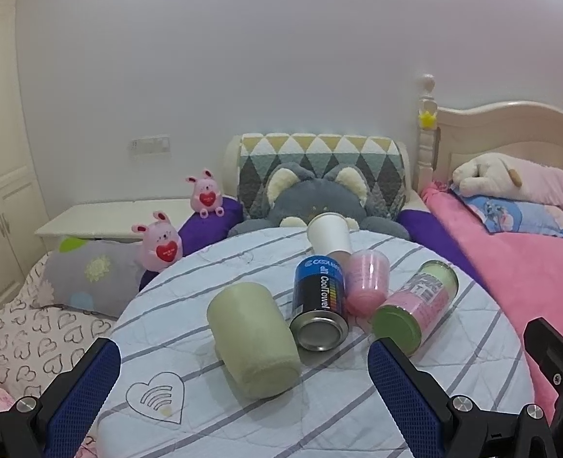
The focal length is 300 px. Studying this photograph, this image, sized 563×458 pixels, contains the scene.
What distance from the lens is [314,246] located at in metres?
0.46

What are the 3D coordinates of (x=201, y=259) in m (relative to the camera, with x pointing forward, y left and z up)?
(0.489, 0.134, -0.051)

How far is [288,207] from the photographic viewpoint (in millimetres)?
1027

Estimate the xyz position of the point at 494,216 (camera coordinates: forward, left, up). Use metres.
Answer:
(0.906, -0.792, 0.062)

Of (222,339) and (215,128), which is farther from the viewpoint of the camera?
(215,128)

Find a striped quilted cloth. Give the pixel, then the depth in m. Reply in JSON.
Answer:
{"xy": [298, 445], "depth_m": 0.210}

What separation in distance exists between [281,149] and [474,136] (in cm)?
89.4

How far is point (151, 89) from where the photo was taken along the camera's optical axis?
1.20m

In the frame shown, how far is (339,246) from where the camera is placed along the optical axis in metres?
0.43

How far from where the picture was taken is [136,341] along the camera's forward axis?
1.030ft

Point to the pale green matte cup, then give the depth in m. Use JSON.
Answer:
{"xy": [255, 341], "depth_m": 0.254}

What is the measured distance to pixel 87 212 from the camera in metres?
1.39

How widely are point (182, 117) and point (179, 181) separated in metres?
0.32

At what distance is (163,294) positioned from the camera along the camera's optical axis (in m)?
0.40

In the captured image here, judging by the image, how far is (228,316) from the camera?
28.0 centimetres

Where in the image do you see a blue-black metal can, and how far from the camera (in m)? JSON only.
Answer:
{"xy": [320, 306], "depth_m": 0.300}

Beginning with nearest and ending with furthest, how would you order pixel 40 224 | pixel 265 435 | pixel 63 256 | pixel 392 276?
1. pixel 265 435
2. pixel 392 276
3. pixel 63 256
4. pixel 40 224

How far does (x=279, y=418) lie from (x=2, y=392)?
0.76 meters

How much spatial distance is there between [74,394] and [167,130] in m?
1.42

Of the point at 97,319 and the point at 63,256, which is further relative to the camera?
the point at 63,256
